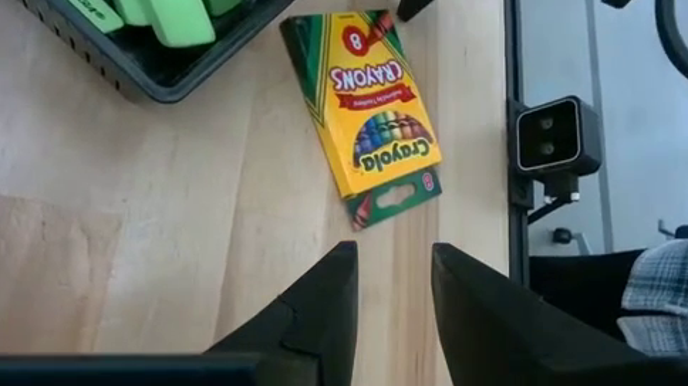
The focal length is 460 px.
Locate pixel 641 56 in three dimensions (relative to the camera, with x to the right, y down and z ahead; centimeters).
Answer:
(162.6, -74.9, 243.8)

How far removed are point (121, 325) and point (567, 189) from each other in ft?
0.848

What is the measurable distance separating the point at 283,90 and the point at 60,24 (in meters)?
0.099

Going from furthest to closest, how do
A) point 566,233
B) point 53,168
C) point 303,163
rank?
point 566,233, point 303,163, point 53,168

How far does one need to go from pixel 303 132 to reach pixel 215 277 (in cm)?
8.3

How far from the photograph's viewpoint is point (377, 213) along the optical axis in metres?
0.248

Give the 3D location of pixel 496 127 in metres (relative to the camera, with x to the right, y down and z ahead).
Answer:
(0.107, -0.046, 0.319)

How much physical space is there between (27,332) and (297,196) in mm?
118

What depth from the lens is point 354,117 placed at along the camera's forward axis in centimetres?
24.0

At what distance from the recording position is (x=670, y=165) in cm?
239.5

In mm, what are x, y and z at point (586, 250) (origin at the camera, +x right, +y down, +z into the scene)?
(976, 231, 1832)

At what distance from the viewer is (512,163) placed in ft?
1.020

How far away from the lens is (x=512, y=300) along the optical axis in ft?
0.245

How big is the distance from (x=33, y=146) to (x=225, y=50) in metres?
0.080

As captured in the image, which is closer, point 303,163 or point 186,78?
point 186,78

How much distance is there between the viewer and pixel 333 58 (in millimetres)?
241

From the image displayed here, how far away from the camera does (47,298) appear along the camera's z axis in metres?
0.163

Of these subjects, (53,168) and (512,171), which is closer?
(53,168)

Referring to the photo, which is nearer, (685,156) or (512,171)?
(512,171)

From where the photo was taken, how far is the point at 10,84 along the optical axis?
0.168 metres

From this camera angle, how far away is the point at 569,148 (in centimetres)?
28.1

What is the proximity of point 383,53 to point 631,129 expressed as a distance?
242.7 centimetres

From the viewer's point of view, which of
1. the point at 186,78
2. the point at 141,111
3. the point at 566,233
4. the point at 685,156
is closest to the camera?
the point at 186,78
